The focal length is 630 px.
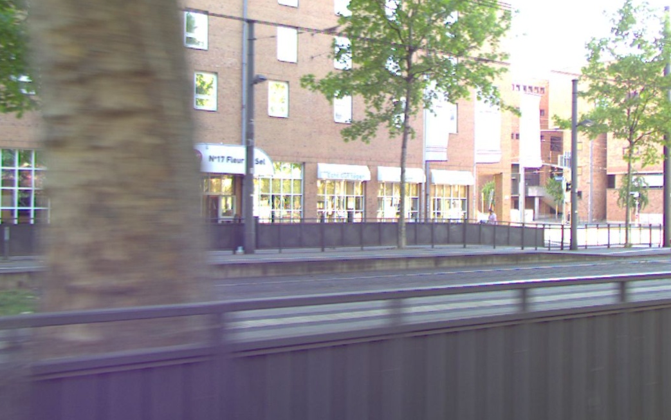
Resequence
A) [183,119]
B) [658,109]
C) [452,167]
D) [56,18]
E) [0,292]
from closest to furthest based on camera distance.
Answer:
[56,18], [183,119], [0,292], [658,109], [452,167]

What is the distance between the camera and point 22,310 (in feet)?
29.5

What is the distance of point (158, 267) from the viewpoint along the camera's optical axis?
285cm

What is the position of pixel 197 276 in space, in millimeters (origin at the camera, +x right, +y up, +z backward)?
(-677, -307, -3088)

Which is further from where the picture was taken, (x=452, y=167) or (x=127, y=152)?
(x=452, y=167)

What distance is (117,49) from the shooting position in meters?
2.79

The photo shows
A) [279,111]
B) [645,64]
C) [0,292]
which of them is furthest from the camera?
[279,111]

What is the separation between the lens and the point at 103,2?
2737 millimetres

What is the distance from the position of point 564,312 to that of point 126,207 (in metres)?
6.04

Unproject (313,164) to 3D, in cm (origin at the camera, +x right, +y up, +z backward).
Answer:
(-116, 231, -3322)

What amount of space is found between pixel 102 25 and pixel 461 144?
37.3m

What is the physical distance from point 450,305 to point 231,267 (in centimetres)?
751

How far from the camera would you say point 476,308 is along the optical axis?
7.49 meters

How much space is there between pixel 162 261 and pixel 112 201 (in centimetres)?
34

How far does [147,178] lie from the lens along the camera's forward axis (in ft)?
9.40

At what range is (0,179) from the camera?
3087 cm

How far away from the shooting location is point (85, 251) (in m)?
2.78

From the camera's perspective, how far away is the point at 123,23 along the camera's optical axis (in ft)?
9.27

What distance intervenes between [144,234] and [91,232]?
0.22m

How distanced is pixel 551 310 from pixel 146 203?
5.83 meters

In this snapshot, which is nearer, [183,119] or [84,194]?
[84,194]

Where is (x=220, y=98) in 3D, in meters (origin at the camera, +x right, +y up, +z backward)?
(-5.57, 5.17, -30.44)

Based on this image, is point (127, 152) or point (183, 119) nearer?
point (127, 152)
